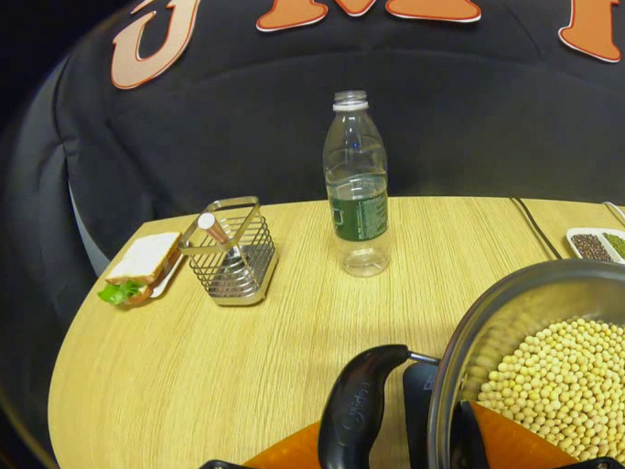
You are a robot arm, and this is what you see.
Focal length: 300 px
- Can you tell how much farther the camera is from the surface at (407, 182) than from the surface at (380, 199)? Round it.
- Approximately 0.24 m.
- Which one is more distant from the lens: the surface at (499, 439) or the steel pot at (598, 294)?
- The steel pot at (598, 294).
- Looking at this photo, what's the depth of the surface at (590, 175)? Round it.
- Approximately 0.39 m.
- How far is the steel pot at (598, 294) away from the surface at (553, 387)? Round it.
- Approximately 0.09 m.
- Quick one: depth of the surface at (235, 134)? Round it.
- Approximately 0.55 m.
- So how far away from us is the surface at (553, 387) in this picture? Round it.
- Approximately 0.11 m.
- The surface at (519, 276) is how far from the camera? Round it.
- Approximately 0.14 m.
